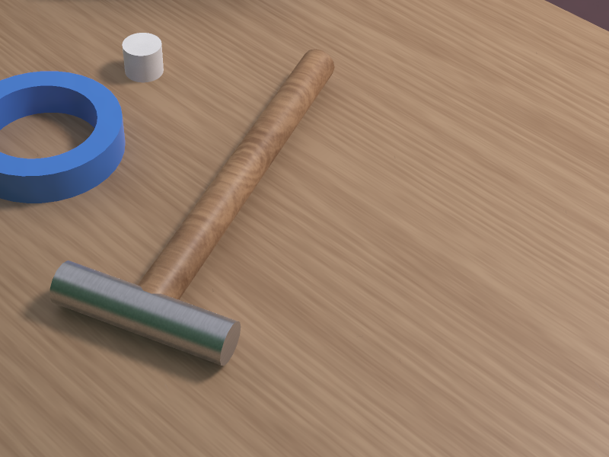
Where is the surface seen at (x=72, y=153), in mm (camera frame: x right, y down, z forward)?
(-150, -49, 694)

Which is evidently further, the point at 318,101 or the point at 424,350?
the point at 318,101

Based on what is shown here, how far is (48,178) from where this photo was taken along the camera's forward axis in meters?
0.681

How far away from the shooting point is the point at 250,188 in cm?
68.9

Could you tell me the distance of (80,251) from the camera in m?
0.666

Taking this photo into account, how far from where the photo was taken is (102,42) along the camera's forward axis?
2.688 ft

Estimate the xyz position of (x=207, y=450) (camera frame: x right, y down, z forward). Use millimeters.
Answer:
(-52, 118, 569)

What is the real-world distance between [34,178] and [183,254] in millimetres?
119

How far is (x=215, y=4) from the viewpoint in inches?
33.86

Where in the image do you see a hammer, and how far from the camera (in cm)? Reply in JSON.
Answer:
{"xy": [196, 238], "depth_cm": 64.4}

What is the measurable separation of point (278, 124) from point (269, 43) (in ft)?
0.417

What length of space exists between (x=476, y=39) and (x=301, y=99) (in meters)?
0.177

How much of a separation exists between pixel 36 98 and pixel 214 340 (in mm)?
259

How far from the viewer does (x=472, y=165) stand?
735mm

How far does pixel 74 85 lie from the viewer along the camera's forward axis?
74.3 centimetres

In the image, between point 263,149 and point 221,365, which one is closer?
point 221,365

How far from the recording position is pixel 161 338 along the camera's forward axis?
60.3 centimetres

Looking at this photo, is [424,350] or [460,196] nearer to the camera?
[424,350]
